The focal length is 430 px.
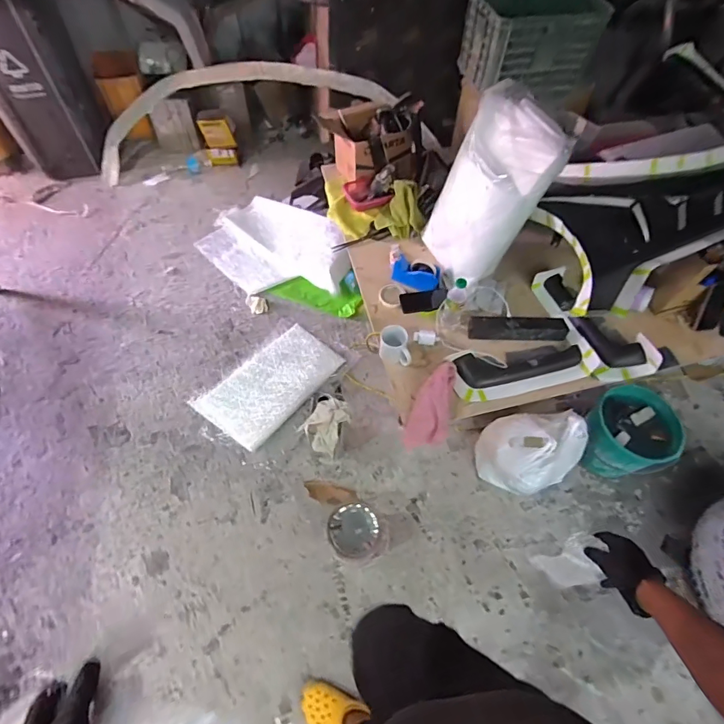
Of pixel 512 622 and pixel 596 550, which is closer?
pixel 596 550

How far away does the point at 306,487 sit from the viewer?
1517 millimetres

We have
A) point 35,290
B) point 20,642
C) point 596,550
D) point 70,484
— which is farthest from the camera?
point 35,290

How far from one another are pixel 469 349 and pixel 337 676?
1.026m

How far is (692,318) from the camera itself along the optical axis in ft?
4.636

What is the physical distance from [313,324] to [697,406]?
1.649 m

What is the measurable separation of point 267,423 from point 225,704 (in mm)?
824

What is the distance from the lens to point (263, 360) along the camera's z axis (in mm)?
1731

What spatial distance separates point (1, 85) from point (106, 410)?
1.481 metres

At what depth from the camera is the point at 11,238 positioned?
2012 millimetres

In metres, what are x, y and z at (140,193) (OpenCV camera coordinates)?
(-1.106, -0.844, 2.158)

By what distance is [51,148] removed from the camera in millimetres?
2100

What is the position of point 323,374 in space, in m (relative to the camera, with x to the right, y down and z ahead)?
(-0.150, 0.050, 1.687)

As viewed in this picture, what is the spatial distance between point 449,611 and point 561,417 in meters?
0.703

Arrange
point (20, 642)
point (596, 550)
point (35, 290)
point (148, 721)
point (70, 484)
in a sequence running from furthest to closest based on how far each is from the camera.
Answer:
point (35, 290) → point (70, 484) → point (20, 642) → point (596, 550) → point (148, 721)

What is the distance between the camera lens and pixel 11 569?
1.344m

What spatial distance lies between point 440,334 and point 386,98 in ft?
4.139

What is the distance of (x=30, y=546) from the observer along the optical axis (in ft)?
4.507

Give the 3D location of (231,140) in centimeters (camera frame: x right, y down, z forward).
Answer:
(-67.9, -115.0, 224.3)

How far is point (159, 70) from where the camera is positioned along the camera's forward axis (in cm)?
222.1

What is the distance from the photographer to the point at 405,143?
5.419 ft

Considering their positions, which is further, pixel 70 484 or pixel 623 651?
pixel 70 484

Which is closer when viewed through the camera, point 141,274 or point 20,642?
point 20,642
